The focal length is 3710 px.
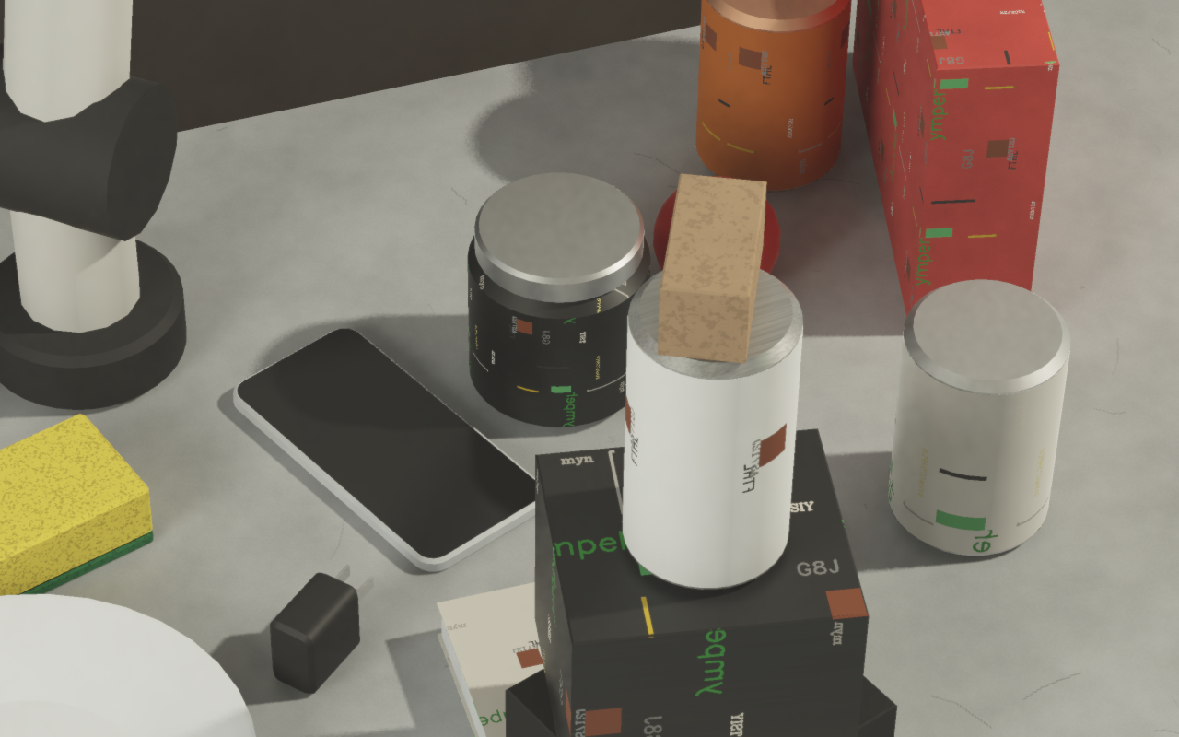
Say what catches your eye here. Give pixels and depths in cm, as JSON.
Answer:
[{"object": "can", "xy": [977, 416], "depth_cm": 162.9}]

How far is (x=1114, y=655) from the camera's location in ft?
5.416

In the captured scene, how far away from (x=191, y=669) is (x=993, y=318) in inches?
15.19

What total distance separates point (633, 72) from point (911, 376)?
1.196ft

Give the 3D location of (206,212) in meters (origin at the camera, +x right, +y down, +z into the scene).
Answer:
(-0.192, -0.078, 1.862)

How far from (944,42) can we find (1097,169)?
22.1cm

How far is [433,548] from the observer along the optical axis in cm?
168.2

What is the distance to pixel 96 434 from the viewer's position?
1695 mm

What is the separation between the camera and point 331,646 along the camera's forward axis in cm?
162.0

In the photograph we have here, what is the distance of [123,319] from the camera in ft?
5.747

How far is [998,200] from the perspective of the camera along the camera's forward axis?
1746 mm

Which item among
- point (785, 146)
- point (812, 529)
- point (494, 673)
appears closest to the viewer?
point (812, 529)

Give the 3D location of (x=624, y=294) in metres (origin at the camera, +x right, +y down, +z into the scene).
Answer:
(0.016, -0.034, 1.707)

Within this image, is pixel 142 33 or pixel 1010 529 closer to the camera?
pixel 1010 529

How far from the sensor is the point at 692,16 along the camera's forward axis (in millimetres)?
2388

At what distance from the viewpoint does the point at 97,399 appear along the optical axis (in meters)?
1.748

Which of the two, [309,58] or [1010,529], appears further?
[309,58]

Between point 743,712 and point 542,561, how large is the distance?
10.8cm
